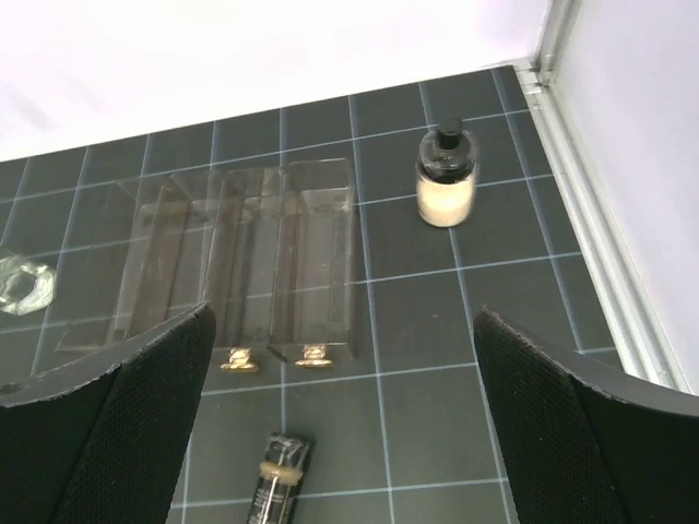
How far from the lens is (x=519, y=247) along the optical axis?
19.25 inches

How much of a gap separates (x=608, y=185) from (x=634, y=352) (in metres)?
0.20

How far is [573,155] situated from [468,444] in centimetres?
37.5

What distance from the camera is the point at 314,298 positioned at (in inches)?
19.70

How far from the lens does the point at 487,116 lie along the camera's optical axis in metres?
0.57

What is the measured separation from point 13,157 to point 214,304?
473mm

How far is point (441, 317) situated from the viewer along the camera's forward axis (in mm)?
469

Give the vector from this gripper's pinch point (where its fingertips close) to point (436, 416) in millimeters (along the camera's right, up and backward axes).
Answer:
(88, -137, -278)

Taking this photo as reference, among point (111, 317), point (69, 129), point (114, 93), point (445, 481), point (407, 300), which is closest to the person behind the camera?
point (445, 481)

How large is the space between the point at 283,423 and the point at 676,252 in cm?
43.1

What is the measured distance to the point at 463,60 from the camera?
0.61 metres

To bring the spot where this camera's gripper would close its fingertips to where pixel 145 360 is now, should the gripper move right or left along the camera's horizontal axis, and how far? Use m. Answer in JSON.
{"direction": "left", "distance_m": 0.043}

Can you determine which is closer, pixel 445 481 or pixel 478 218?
pixel 445 481

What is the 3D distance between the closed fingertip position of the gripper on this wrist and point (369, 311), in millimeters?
338

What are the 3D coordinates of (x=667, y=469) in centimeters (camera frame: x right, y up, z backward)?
(4.4, -2.9, -5.8)

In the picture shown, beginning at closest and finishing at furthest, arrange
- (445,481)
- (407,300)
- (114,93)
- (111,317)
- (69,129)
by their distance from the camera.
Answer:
(445,481) → (407,300) → (111,317) → (114,93) → (69,129)

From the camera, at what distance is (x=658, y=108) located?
1.352 feet

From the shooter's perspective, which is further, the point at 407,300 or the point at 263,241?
the point at 263,241

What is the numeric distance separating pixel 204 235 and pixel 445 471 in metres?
0.40

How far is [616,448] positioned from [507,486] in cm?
38.4

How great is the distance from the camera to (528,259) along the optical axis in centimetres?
48.1

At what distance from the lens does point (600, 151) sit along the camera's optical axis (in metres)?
0.53

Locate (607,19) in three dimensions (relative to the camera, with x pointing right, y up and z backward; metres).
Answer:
(0.285, 0.270, -0.470)

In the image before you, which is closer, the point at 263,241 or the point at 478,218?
the point at 478,218

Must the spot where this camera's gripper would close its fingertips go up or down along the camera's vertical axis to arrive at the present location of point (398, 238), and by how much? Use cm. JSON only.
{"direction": "up", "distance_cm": 4.6}

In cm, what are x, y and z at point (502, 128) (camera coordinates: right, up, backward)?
(20.1, 17.6, -56.3)

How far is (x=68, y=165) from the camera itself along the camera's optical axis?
26.02 inches
